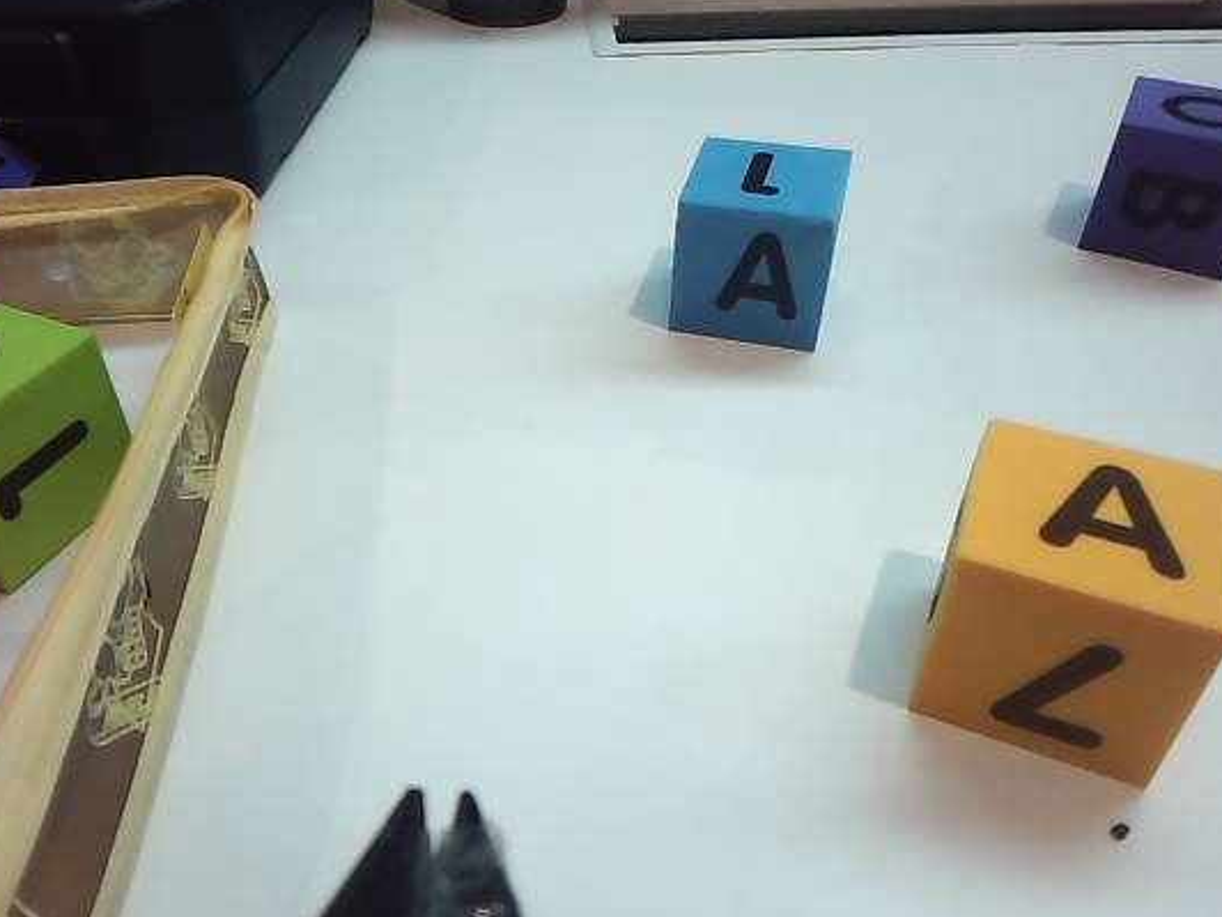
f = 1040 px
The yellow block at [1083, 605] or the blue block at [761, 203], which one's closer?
The closer one is the yellow block.
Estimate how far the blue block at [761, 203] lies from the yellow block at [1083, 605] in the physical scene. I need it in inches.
That's roughly 6.6 inches.
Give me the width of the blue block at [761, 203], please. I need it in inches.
Approximately 2.0 inches.
